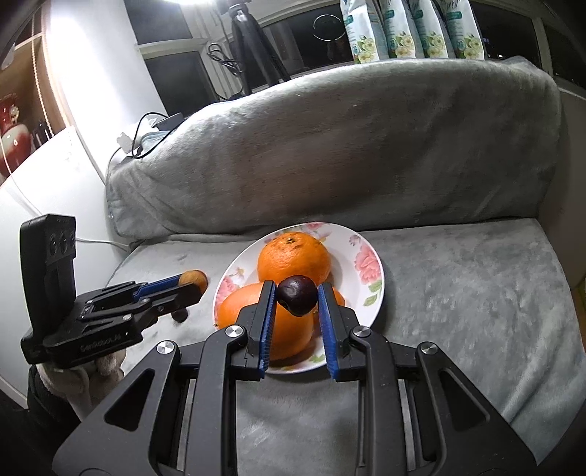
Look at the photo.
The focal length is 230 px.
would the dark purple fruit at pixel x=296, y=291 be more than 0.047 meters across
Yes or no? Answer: no
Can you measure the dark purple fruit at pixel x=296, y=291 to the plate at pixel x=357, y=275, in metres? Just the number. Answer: 0.11
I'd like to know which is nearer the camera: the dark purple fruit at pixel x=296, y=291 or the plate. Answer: dark purple fruit
